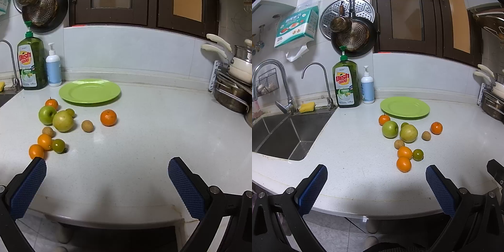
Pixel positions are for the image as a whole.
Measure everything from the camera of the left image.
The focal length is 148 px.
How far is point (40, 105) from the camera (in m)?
0.463
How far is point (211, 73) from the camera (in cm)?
60.1
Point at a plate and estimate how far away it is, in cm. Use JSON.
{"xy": [90, 91], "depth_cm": 54.9}
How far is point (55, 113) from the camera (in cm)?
36.7
